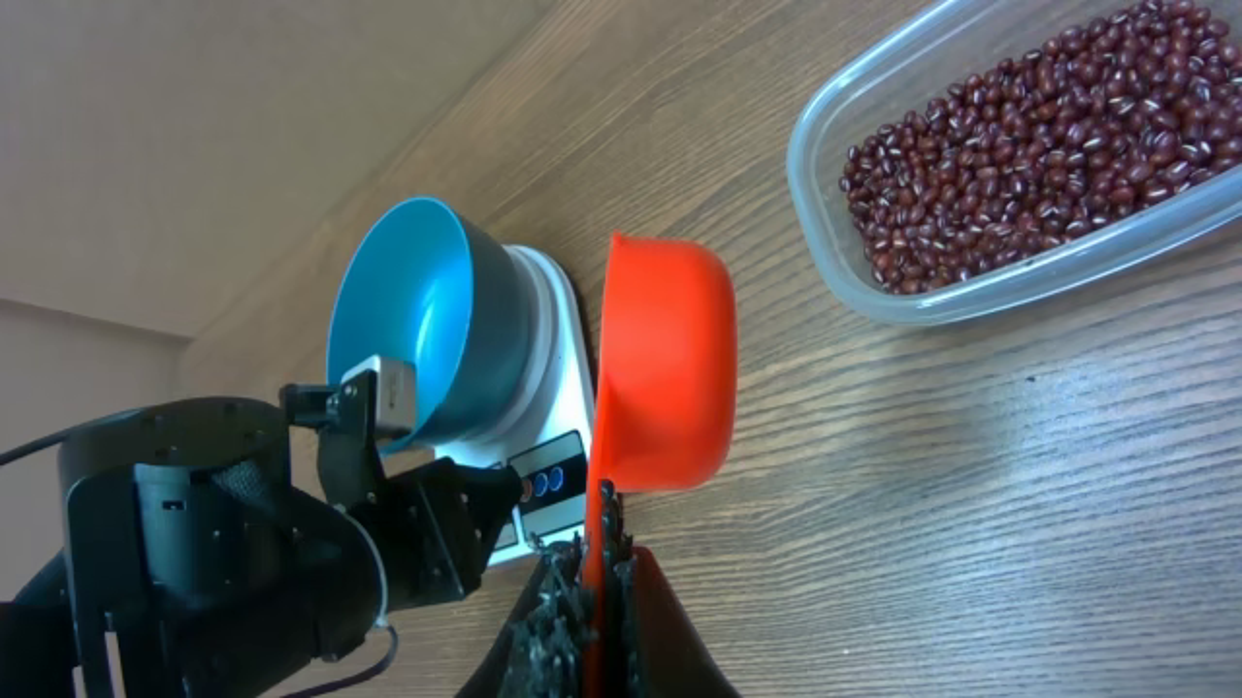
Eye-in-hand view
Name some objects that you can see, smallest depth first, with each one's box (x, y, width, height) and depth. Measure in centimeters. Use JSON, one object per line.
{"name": "clear plastic container", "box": [788, 0, 454, 326], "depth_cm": 24.8}
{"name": "white kitchen scale", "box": [435, 246, 159, 320], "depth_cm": 40.4}
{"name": "blue bowl", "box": [326, 198, 206, 252], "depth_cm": 46.9}

